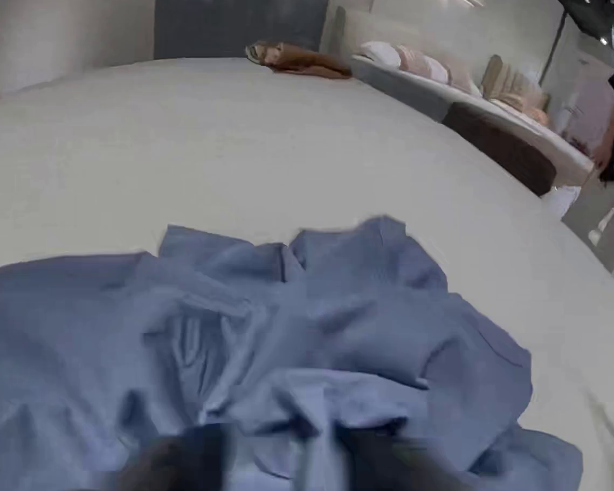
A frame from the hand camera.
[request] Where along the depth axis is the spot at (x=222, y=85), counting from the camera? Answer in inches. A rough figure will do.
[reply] 23
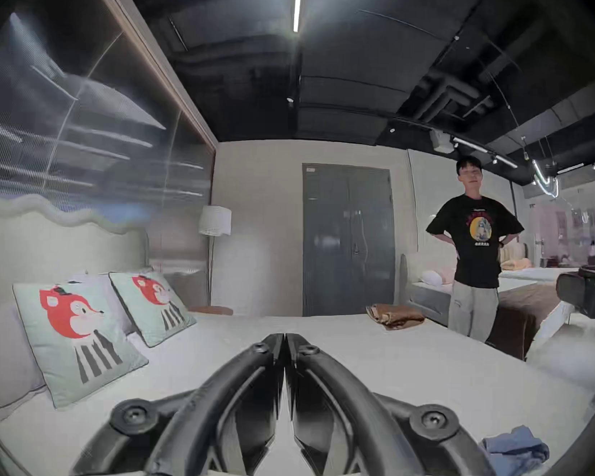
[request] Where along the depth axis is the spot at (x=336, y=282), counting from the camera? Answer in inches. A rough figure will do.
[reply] 115
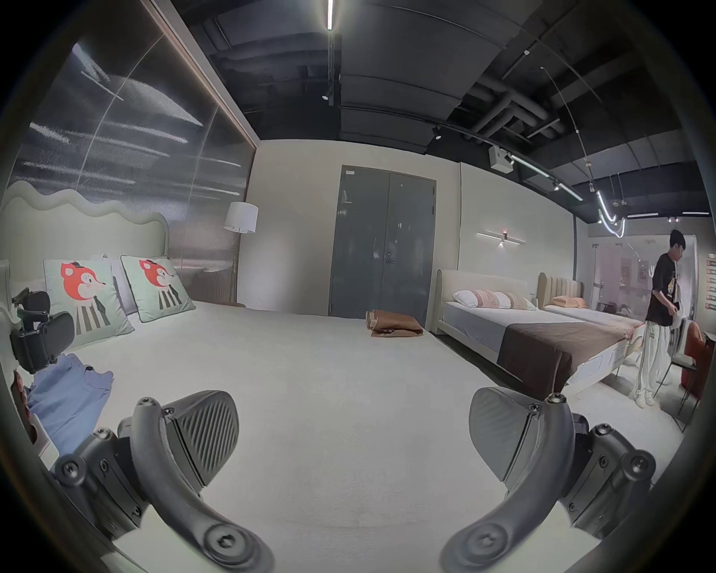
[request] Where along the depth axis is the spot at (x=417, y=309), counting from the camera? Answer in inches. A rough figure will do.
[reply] 121
